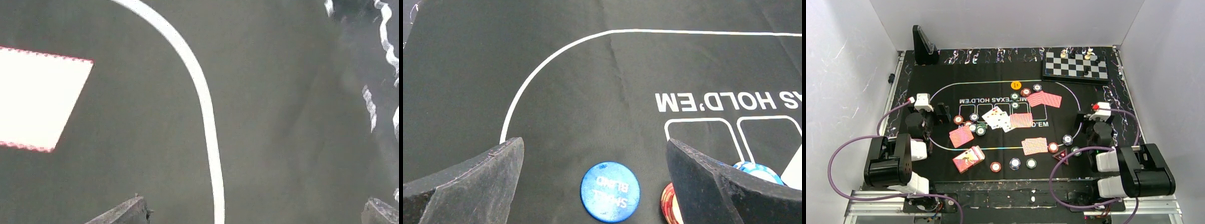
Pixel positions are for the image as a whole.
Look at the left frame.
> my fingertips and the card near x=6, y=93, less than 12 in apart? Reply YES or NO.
YES.
